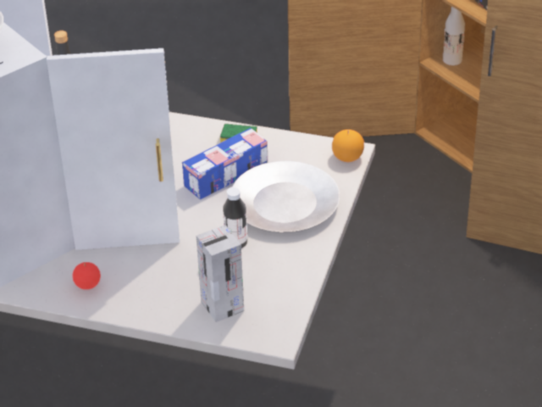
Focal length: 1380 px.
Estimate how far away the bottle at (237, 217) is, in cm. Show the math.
Physical size ≈ 5.0 cm
Endpoints: (224, 218), (246, 217)
Size in pixels = √((246 − 224)² + (218 − 217)²) = 22 px
Distance = focal length × physical size ÷ size in pixels = 1380 × 5.0 ÷ 22 = 313.6 cm
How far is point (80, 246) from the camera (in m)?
3.199
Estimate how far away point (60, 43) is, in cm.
348.7
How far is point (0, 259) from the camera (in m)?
3.076
